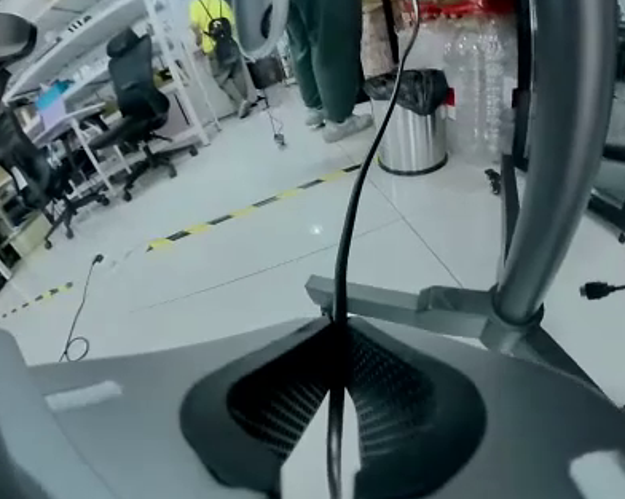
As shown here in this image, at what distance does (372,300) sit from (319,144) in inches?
37.53

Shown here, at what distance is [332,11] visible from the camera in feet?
2.003

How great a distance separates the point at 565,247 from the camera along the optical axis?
131 millimetres

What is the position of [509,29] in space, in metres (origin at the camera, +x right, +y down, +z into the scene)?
(0.475, -0.520, 0.313)

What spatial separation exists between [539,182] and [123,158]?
2558mm

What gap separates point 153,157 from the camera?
152.6 centimetres

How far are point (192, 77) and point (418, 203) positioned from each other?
2.478 m

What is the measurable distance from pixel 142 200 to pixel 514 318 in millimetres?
1670

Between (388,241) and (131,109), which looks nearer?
(388,241)

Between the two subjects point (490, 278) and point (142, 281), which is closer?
point (490, 278)

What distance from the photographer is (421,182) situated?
0.623m

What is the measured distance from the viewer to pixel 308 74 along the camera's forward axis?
0.996 m

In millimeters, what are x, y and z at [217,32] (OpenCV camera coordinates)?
(-1046, -2115, 1776)

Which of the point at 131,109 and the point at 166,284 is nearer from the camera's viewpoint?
the point at 166,284

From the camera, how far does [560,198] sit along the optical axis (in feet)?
0.360

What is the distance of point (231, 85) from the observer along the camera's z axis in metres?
2.180

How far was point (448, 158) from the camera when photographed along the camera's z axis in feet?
2.173
